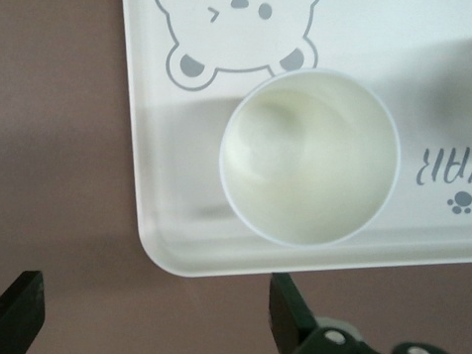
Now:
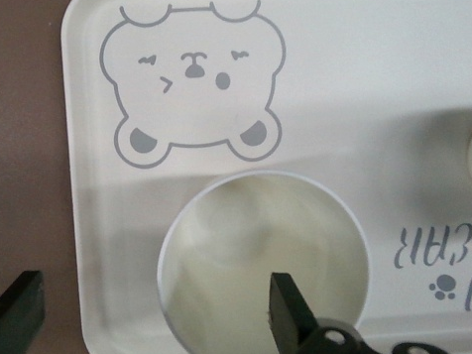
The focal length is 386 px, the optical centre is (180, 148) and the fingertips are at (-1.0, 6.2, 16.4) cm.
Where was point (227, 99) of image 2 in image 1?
[268, 28]
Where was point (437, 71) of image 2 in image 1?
[464, 2]
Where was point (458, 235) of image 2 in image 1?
out of view
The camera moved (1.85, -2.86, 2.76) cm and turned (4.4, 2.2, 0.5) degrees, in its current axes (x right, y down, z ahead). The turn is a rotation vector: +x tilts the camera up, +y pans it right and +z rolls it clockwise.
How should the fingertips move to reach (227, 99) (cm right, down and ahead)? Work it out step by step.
Match in image 1: (268, 28)
Lens distortion: small
With the camera's turn undone = (268, 28) rotated by (-4.4, -2.2, -0.5) degrees = (250, 60)
Parallax in y = 60 - 99 = -39 px
Pixels from centre = 60 - 148 = -88 px
Depth = (focal length · move down - pixels from centre · move ahead) / parallax = (386 · (-2.86) - (-88) · 2.76) / (-39) = (-1103.96 - (-242.88)) / (-39) = -861.08 / (-39) = 22.1 cm
Right of the camera = (x - centre x) · depth / focal length = (227 - 180) · 22.1 / 386 = 2.7 cm
Down from the camera = (y - centre y) · depth / focal length = (99 - 148) · 22.1 / 386 = -2.8 cm
From the fingertips = (right, down, depth) - fingertips = (2.7, -2.8, 22.1) - (-1.0, 6.2, 16.4) = (3.7, -9.0, 5.7) cm
Between the fingers? no
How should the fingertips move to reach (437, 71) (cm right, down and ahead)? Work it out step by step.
Match in image 1: (464, 2)
Lens distortion: small
With the camera's turn undone = (464, 2) rotated by (-4.4, -2.2, -0.5) degrees = (434, 36)
Parallax in y = 36 - 71 = -35 px
Pixels from centre = 36 - 148 = -112 px
Depth = (focal length · move down - pixels from centre · move ahead) / parallax = (386 · (-2.86) - (-112) · 2.76) / (-35) = (-1103.96 - (-309.12)) / (-35) = -794.84 / (-35) = 22.7 cm
Right of the camera ≈ 15.4 cm
Down from the camera ≈ -4.5 cm
From the fingertips = (right, down, depth) - fingertips = (15.4, -4.5, 22.7) - (-1.0, 6.2, 16.4) = (16.4, -10.7, 6.3) cm
Between the fingers? no
